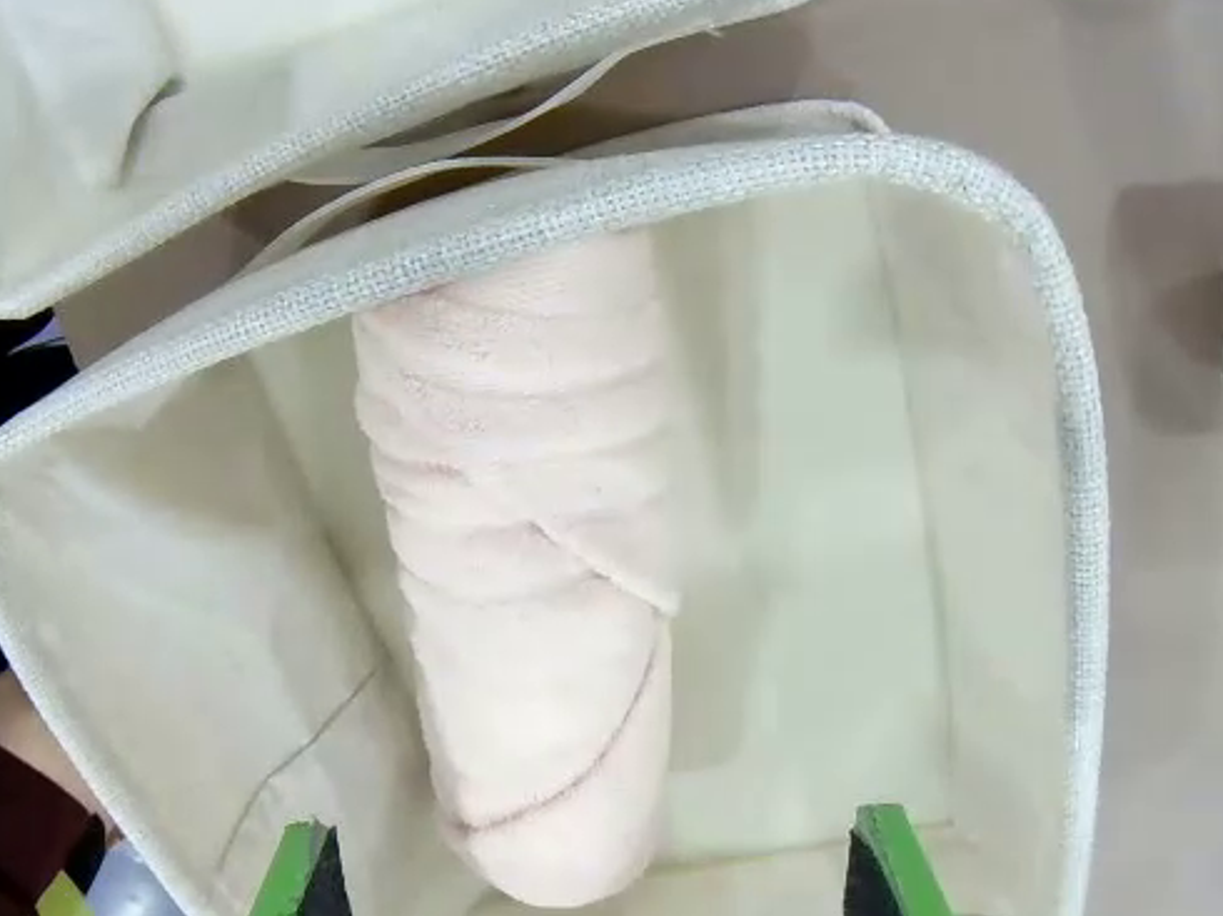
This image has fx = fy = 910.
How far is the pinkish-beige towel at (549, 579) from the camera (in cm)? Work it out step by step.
Real size: about 7.5 cm
Edge pixels: (406, 609), (678, 553)
Apparent size = sqrt((678 - 406)^2 + (609 - 553)^2) = 278 px
Distance = focal length * real size / apparent size = 910 * 7.5 / 278 = 24.6 cm
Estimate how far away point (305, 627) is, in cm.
27.4
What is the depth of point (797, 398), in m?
0.26
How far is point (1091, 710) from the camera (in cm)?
14.8
